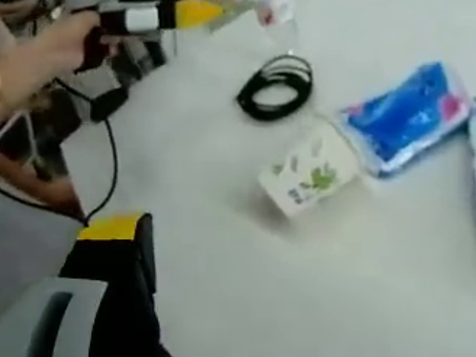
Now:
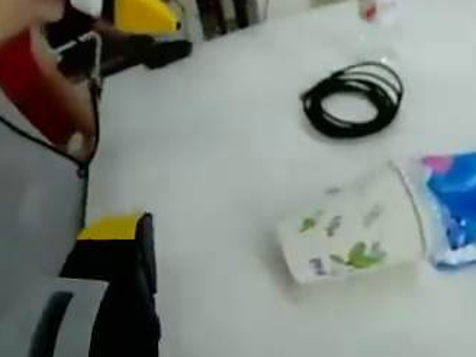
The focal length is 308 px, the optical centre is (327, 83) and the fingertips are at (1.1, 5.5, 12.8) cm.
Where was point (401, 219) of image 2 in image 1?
[339, 150]
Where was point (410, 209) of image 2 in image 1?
[343, 142]
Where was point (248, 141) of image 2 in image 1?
[206, 144]
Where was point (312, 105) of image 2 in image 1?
[246, 102]
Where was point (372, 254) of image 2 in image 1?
[326, 174]
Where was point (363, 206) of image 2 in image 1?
[309, 143]
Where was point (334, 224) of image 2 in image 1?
[294, 162]
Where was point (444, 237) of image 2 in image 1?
[375, 155]
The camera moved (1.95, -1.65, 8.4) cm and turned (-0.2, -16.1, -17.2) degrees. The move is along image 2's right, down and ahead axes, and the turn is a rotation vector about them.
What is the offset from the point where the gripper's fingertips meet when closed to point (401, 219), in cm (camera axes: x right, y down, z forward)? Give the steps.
In image 1: (339, 150)
Lens distortion: too large to triangulate
Depth by eye ≈ 15.4 cm
Right of the camera ≈ 4.1 cm
Down from the camera ≈ 7.5 cm
Offset = (right, down, depth) - fingertips = (4.1, 7.5, 15.4) - (1.1, 5.5, 12.8) = (3.0, 2.0, 2.6) cm
Would the fingertips close on that exact spot? no
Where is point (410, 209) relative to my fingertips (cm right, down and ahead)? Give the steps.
In image 1: (343, 142)
Lens distortion: too large to triangulate
Depth by eye ≈ 15.6 cm
Right of the camera ≈ 4.6 cm
Down from the camera ≈ 7.0 cm
Offset = (right, down, depth) - fingertips = (4.6, 7.0, 15.6) - (1.1, 5.5, 12.8) = (3.5, 1.5, 2.8) cm
Would the fingertips close on that exact spot? no
